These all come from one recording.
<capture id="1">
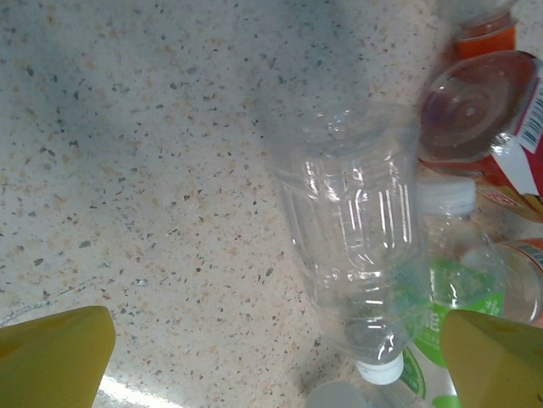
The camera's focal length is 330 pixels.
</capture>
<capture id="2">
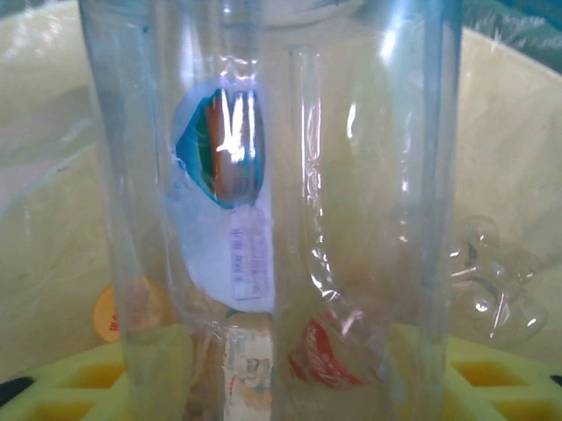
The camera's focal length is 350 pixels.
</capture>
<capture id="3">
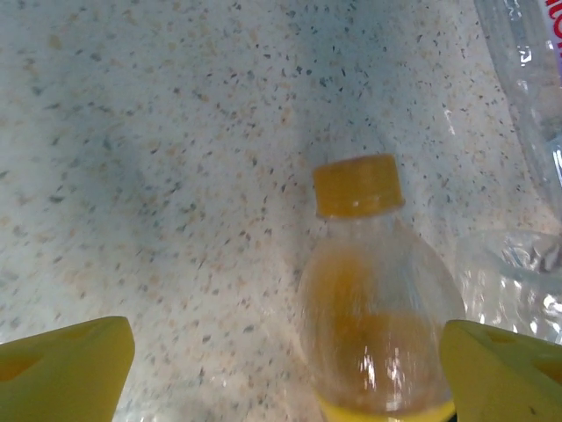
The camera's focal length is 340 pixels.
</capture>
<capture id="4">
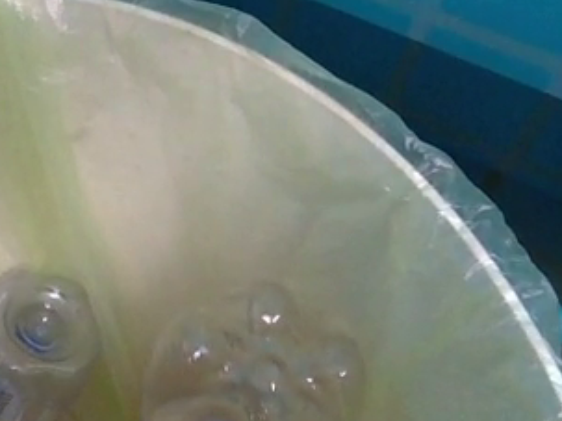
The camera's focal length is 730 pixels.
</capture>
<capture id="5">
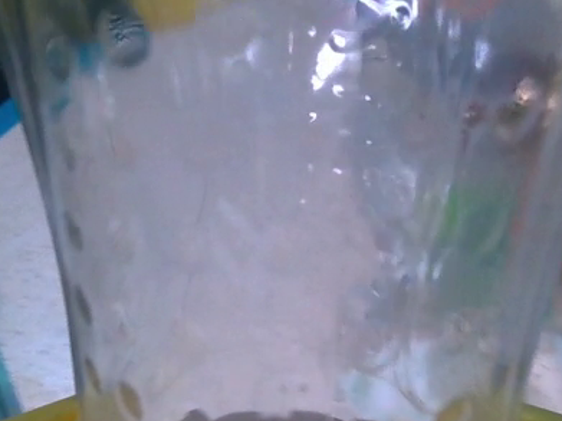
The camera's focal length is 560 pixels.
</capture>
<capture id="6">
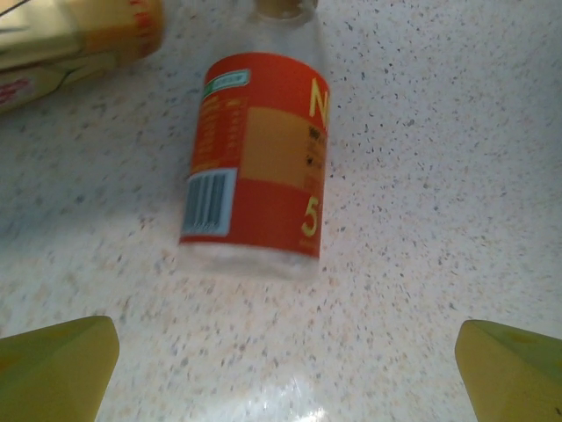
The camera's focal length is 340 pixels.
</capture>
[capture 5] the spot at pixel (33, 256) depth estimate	53.7 cm
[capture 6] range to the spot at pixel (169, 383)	15.9 cm
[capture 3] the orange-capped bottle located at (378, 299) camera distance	11.3 cm
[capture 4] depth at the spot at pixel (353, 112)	17.2 cm
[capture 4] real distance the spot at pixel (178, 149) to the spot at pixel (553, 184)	10.6 cm
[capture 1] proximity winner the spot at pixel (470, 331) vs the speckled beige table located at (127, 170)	The spot at pixel (470, 331)
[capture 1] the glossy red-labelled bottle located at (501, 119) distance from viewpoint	16.7 cm
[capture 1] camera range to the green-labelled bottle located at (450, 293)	18.2 cm
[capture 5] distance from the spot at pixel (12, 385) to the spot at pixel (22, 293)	8.8 cm
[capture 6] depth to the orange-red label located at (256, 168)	12.3 cm
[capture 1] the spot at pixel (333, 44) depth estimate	18.4 cm
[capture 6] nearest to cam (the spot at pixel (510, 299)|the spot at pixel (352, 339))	The spot at pixel (352, 339)
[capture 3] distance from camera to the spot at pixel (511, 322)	13.6 cm
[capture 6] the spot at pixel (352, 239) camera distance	20.6 cm
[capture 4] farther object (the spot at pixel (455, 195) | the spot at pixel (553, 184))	The spot at pixel (553, 184)
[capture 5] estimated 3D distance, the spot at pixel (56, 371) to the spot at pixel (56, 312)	5.5 cm
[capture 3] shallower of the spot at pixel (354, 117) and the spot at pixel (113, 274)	The spot at pixel (113, 274)
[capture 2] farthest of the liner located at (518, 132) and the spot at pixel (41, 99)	The liner located at (518, 132)
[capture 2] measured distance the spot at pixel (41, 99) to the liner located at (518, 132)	18.0 cm
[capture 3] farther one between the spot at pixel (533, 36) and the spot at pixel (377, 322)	The spot at pixel (533, 36)
